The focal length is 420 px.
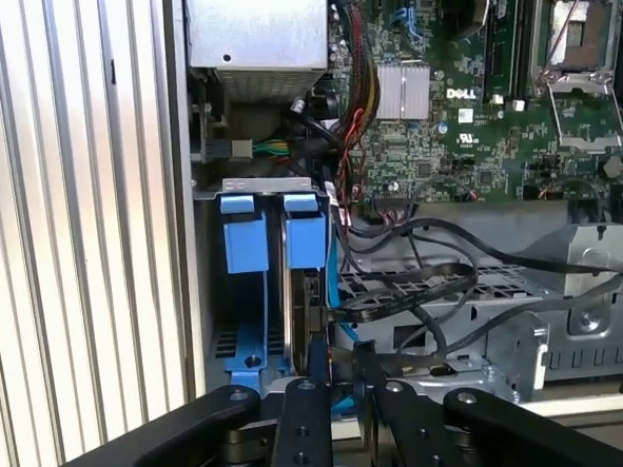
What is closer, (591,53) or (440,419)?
(440,419)

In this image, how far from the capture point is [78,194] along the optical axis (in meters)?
0.339

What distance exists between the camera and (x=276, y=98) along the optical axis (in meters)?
0.296

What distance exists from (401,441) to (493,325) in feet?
0.760

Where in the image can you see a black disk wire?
[391,303]

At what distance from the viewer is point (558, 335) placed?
1.041 ft

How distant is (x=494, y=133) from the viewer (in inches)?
14.32

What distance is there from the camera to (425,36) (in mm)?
337

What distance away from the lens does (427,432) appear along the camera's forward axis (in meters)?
0.084

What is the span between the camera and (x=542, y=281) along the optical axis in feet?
1.077

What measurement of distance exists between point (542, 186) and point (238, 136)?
0.275 m

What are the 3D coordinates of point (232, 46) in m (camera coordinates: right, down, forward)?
(-0.035, -0.083, 0.184)

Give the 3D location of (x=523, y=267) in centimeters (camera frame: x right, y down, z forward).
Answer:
(18.0, 2.9, 35.5)

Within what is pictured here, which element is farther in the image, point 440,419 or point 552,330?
point 552,330

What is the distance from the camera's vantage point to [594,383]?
1.081 ft

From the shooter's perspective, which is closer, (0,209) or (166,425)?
(166,425)

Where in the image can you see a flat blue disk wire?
(330,269)

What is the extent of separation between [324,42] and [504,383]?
0.792ft

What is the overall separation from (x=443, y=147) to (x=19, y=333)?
1.297 ft
